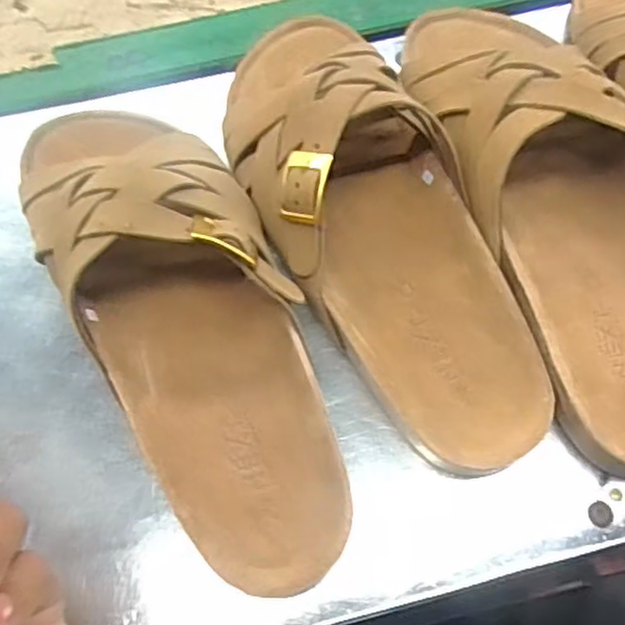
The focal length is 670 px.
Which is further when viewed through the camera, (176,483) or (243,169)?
(243,169)

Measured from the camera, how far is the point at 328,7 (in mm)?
418

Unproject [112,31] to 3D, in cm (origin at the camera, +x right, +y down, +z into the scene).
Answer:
(-12.4, -17.4, 41.3)

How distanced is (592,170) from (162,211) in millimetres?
217

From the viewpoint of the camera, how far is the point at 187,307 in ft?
1.03

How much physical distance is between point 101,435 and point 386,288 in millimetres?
150

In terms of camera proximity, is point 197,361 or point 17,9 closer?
point 197,361

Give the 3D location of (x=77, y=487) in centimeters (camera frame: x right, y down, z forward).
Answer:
(-10.4, 7.8, 29.5)

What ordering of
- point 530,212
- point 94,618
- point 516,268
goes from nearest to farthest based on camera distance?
point 94,618 < point 516,268 < point 530,212

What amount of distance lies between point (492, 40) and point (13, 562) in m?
0.35

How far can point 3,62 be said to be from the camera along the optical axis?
15.87 inches

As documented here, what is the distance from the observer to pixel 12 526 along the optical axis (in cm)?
21.0

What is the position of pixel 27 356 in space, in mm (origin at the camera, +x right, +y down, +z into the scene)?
(-137, 21, 321)

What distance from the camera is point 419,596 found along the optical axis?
27.0 cm

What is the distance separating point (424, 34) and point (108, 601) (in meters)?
0.33

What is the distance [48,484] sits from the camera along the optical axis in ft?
0.97

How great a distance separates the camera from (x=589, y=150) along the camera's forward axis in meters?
0.34

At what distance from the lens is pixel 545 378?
0.29 metres

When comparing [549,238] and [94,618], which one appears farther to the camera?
[549,238]

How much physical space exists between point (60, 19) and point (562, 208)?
12.74 inches

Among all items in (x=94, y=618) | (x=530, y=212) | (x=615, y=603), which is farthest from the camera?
(x=615, y=603)

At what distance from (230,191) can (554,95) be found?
0.499 feet

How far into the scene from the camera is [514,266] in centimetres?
30.2
